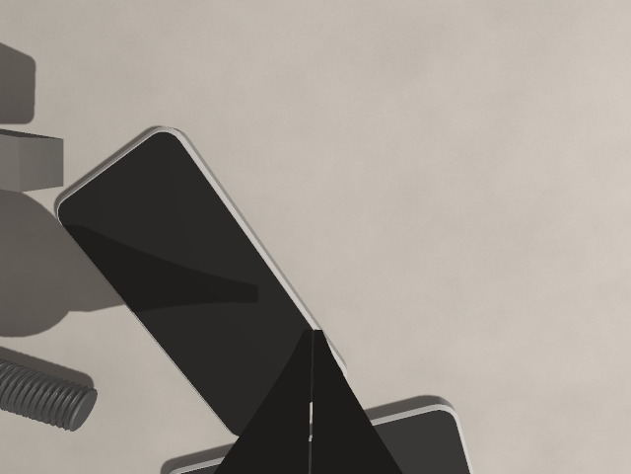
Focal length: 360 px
Operator: how far away is the surface at (606,95) from the camera in this shot
Measure in inches. Digits only.
Robot: 5.9
Operator: Give an estimate of the distance between the phone at (191,272) and the surface at (131,252). Measure in inches. Digits only.
Robot: 1.1
Operator: Give me the range from the camera to the phone at (191,272). Measure in inches. Digits only.
Robot: 6.5
Operator: In this photo, does the surface at (424,220) lie less than 10 in from the point the shot was taken from? (Y/N)
Robot: Y
Operator: What's the distance to the surface at (408,91) from the camera position, in inches? Digits only.
Robot: 5.9
Operator: How distant is the surface at (533,390) from the surface at (424,220), in inches? Digits only.
Robot: 4.2
